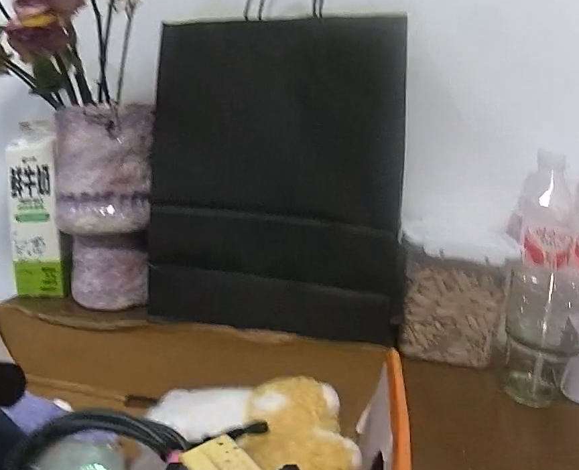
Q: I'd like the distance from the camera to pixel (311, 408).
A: 26.4 centimeters
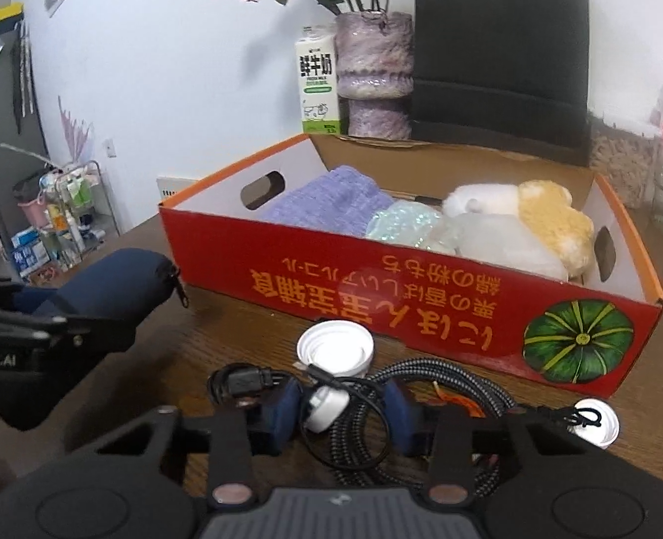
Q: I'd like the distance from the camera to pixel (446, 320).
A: 18.4 centimeters
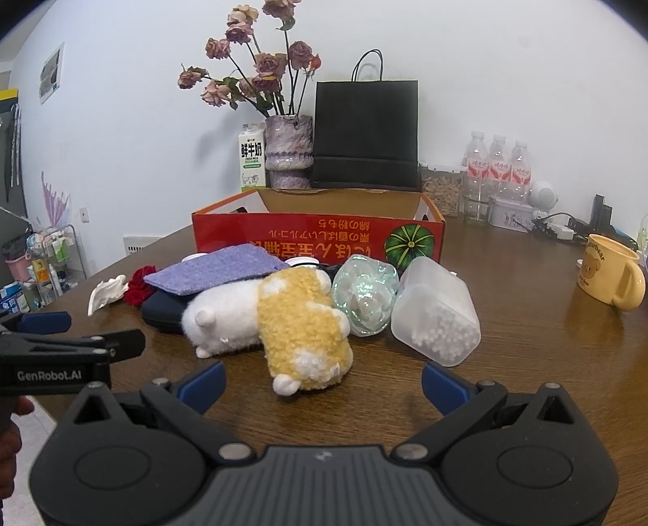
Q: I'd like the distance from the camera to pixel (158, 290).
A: 27.2 centimeters
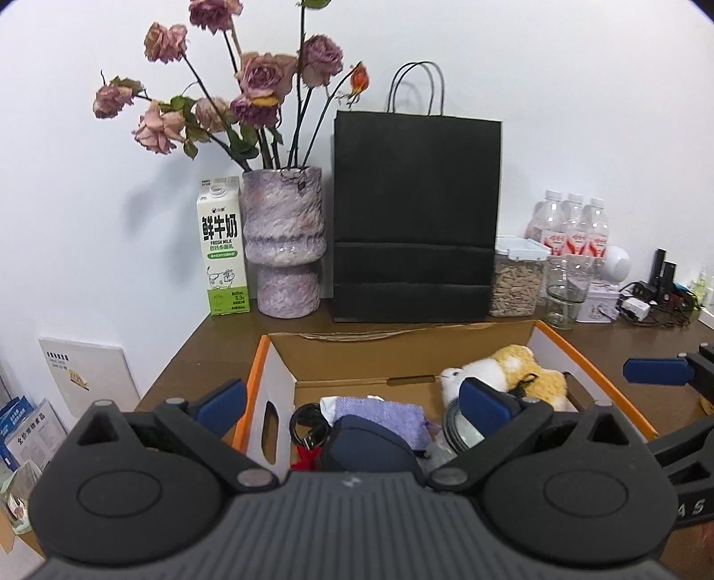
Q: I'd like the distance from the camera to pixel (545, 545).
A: 3.6 centimeters
